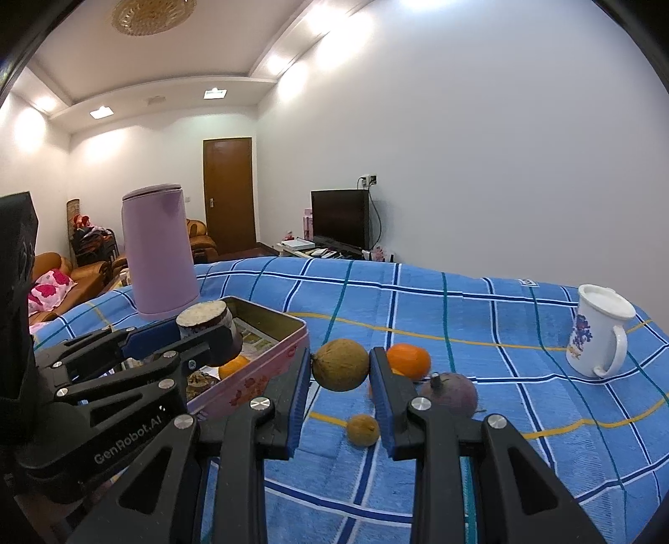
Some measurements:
Find the distance between the point at x=400, y=214 and the camera. Use m. Number only. 1.64
what is the distance from camera to the point at x=362, y=237 minus the distance to the brown fruit at pixel x=341, y=364
Use m. Number only. 1.71
Now find how far the point at x=319, y=128 is from the brown fruit at pixel x=341, y=364. Use m. Number only. 2.65
